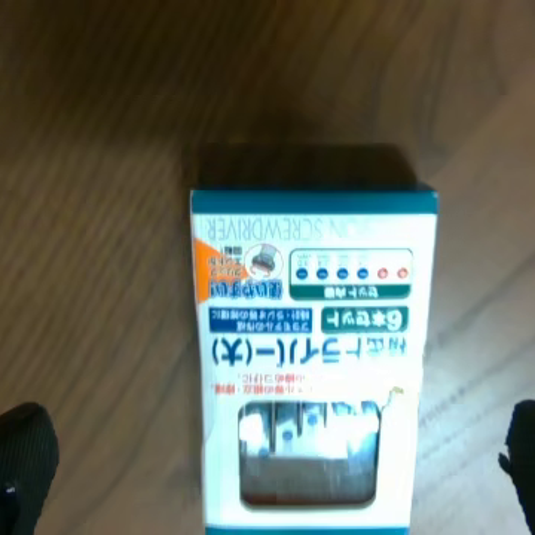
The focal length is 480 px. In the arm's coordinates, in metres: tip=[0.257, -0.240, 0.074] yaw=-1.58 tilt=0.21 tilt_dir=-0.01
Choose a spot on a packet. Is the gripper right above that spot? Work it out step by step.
Packet: at (308, 357)
Where the gripper would land: (272, 336)
Gap right in the image ≈ 0.012 m
Gap up in the image ≈ -0.007 m
Image right, in the arm's axes = (cos(yaw), sin(yaw)) = (cos(-1.58), sin(-1.58)) = (-0.009, -1.000)
Image up, in the arm's axes = (-sin(yaw), cos(yaw)) = (1.000, -0.009)
Move = gap right * image right + gap up * image up = 0.012 * (-0.009, -1.000) + (-0.007) * (1.000, -0.009) = (-0.007, -0.012) m
Goal = tip + move = (0.257, -0.240) + (-0.007, -0.012) = (0.250, -0.252) m
Distance to move = sqrt((-0.007)^2 + (-0.012)^2) = 0.014 m
Lined up (within 0.02 m)? 0.014 < 0.02, so yes
